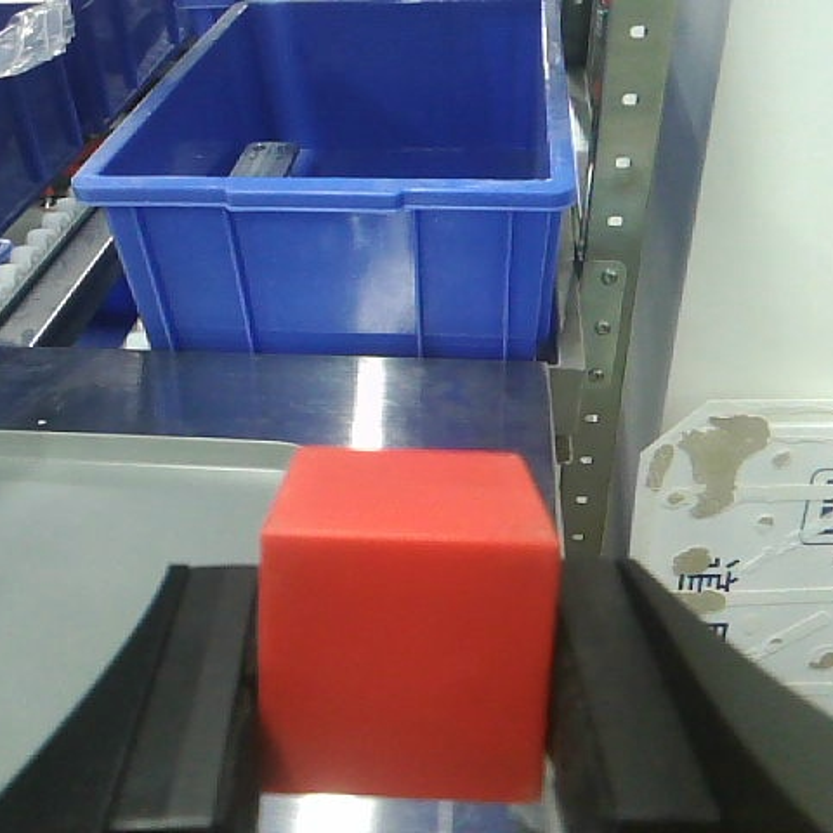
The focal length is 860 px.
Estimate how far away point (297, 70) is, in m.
0.987
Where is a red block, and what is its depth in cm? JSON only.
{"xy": [410, 577], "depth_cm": 9.1}
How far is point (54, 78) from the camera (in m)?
0.967
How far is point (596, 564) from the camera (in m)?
0.108
